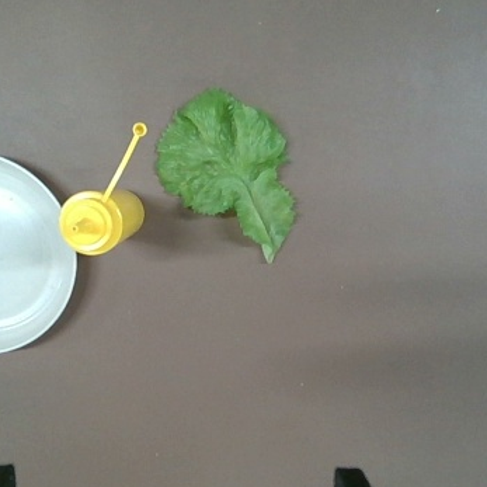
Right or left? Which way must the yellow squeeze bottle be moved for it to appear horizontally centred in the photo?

right

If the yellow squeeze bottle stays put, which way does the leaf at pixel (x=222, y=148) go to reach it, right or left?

left

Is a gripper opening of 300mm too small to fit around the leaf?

nope

